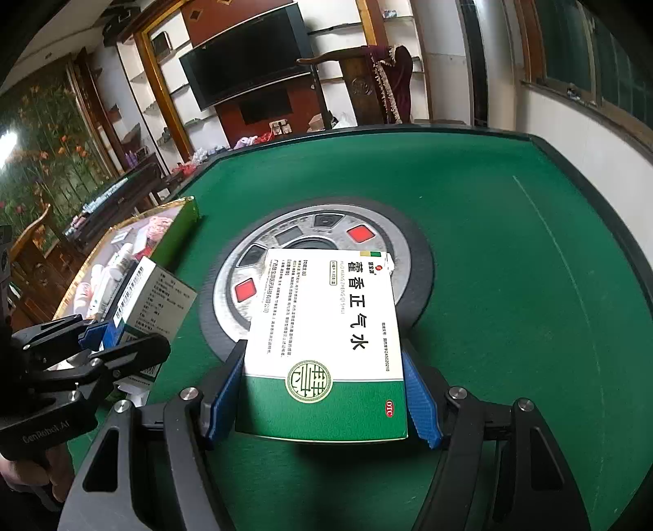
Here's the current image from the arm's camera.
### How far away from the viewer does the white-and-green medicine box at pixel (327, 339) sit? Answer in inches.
4.3 inches

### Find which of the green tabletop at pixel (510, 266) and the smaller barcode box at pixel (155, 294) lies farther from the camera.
The green tabletop

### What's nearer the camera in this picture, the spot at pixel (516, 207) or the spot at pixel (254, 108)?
The spot at pixel (516, 207)

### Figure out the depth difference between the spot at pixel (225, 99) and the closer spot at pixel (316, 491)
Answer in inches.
66.3 inches

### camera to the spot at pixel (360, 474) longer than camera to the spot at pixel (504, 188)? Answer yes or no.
No

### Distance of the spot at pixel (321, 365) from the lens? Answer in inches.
4.0 inches

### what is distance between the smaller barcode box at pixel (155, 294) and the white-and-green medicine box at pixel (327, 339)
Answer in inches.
3.9 inches

